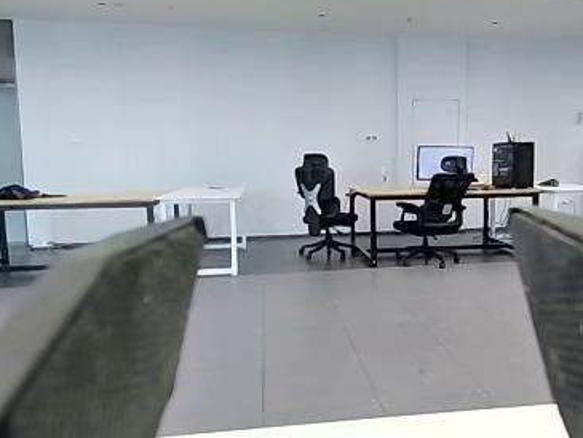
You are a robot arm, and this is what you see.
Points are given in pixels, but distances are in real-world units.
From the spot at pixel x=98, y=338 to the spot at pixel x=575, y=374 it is 69 mm.
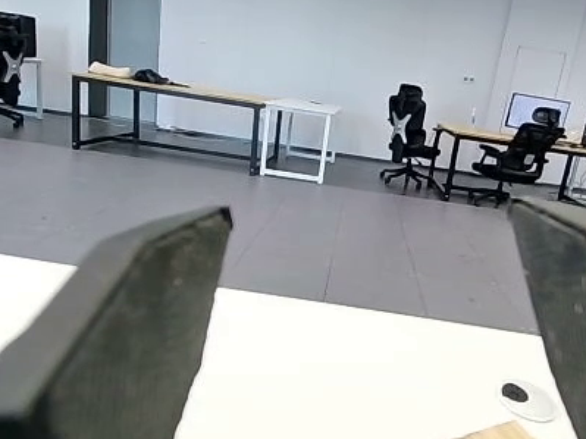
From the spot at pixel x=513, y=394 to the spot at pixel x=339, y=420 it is 186 mm.
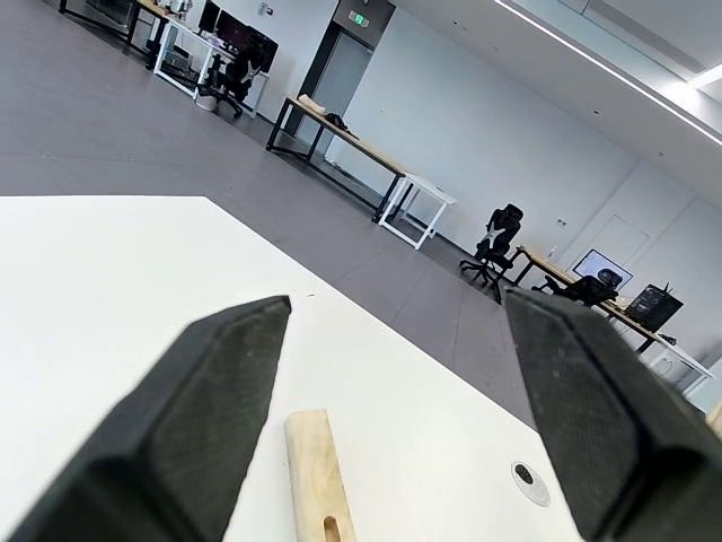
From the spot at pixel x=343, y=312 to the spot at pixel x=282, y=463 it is 316 mm.
